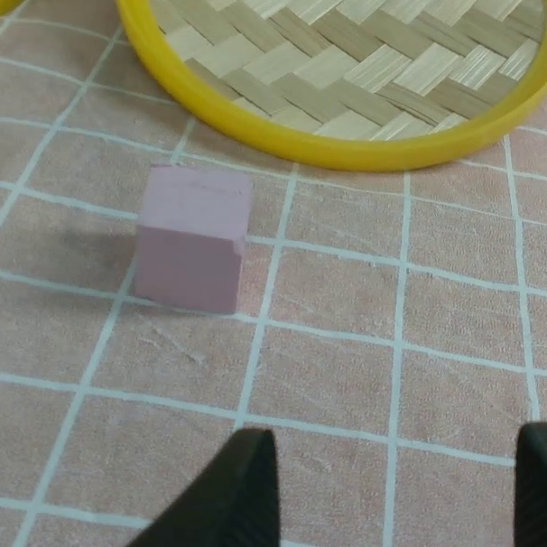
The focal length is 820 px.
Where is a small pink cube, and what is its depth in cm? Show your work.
Position in the image: (198, 199)
Edge pixels: (181, 307), (200, 170)
Span in the image = sqrt((200 - 181)^2 + (307 - 170)^2) = 138 px
Physical span ≈ 4.8 cm
Distance = focal length * physical span / span in the image = 820 * 4.8 / 138 = 28.5 cm
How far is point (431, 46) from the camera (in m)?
0.382
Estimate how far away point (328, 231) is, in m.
0.324
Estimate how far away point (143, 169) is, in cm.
33.1
